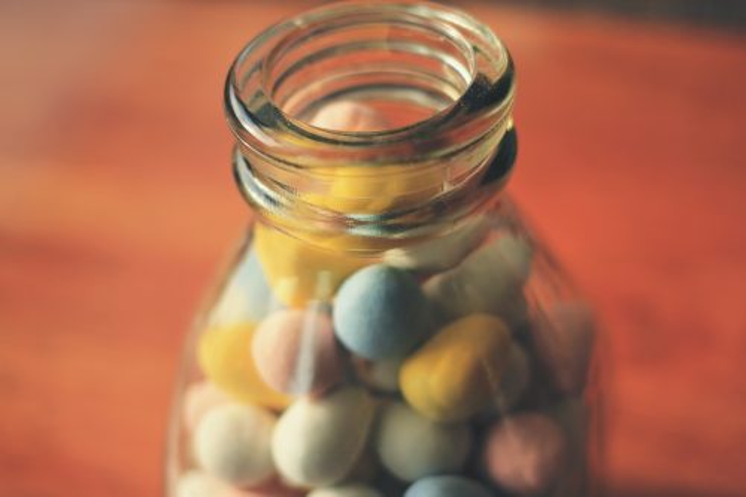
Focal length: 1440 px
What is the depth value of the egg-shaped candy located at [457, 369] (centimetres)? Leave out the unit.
26.6
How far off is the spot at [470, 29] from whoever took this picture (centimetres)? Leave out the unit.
27.2
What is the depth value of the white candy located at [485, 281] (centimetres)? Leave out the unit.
27.6
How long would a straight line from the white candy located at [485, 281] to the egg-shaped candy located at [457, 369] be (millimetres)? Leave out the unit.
20
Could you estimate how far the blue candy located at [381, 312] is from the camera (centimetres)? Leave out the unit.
26.2
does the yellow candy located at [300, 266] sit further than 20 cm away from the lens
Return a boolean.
True
